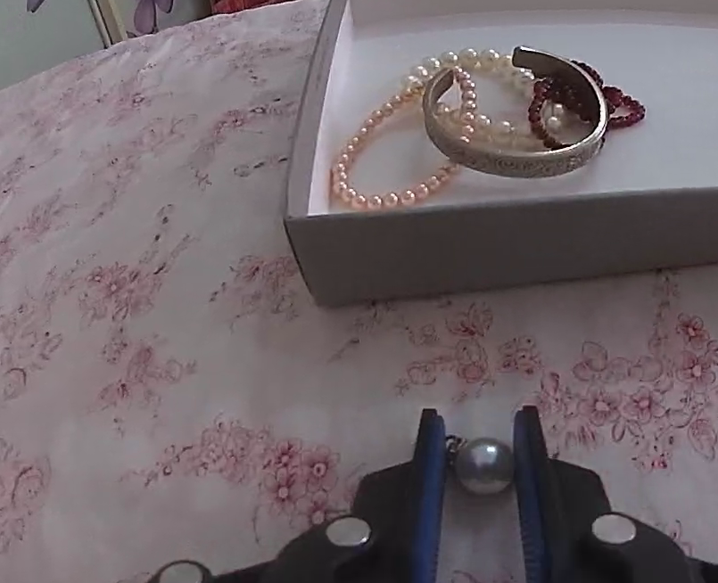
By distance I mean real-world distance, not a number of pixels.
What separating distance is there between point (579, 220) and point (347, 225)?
0.057 m

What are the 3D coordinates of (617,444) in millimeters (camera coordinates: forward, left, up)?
(117, -60, -37)

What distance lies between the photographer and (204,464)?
13.5 cm

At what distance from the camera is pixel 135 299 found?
17.9 cm

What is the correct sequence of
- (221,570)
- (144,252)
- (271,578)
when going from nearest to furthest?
(271,578) < (221,570) < (144,252)

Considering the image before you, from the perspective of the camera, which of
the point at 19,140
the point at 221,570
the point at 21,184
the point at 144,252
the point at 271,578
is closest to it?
the point at 271,578

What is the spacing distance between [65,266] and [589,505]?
0.204m

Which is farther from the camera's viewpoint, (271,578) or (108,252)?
(108,252)

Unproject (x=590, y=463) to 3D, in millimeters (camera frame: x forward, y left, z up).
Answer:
(116, -53, -41)

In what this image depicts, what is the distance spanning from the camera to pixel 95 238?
0.678 ft

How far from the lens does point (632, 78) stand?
213 millimetres

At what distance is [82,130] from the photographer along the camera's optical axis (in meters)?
0.275

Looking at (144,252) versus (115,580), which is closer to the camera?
(115,580)

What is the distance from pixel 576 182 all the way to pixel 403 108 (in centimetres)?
7.7

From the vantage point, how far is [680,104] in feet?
0.644

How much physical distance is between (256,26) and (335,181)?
0.642 ft

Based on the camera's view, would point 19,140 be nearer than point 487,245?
No

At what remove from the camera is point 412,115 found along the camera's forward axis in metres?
0.209

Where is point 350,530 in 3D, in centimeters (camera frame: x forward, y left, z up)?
(7.7, 0.3, -3.5)

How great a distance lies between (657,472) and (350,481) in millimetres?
73

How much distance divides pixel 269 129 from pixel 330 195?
0.066m

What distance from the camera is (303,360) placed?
0.150 meters

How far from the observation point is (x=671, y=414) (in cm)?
11.8
